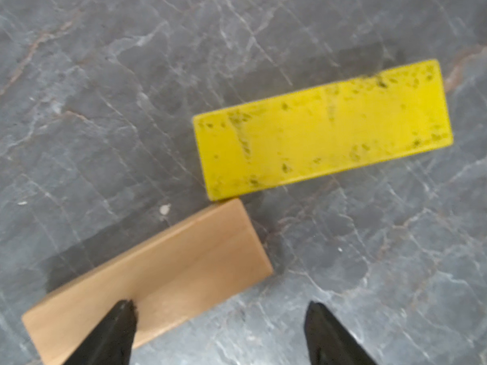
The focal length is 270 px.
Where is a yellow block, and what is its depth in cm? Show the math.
Location: (325, 129)
Edge pixels: (201, 159), (445, 101)
Apparent size = √((445 − 201)² + (159 − 101)²) = 251 px
Actual size ≈ 8.9 cm
Distance from the camera = focal length × actual size / apparent size = 270 × 8.9 / 251 = 9.6 cm
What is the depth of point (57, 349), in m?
0.097
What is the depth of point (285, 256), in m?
0.112
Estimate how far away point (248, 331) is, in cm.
11.2
